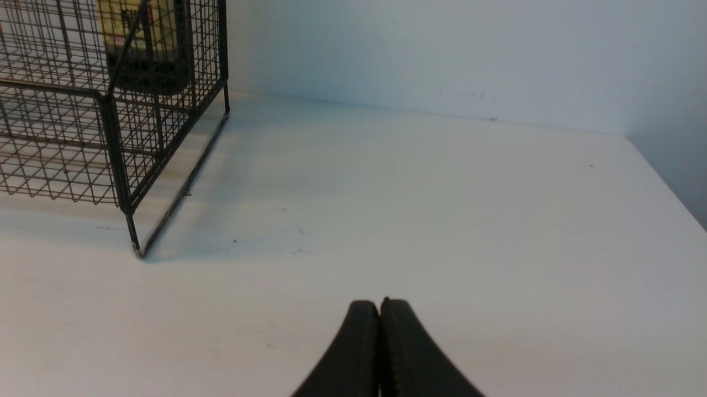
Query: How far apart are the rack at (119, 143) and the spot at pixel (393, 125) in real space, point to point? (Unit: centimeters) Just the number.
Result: 30.6
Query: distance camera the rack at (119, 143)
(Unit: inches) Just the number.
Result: 12.0
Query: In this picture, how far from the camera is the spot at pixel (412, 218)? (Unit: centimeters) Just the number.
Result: 41.1
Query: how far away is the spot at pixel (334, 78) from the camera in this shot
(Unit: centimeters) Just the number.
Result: 56.0
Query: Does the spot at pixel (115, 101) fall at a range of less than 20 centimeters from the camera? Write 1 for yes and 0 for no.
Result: 0
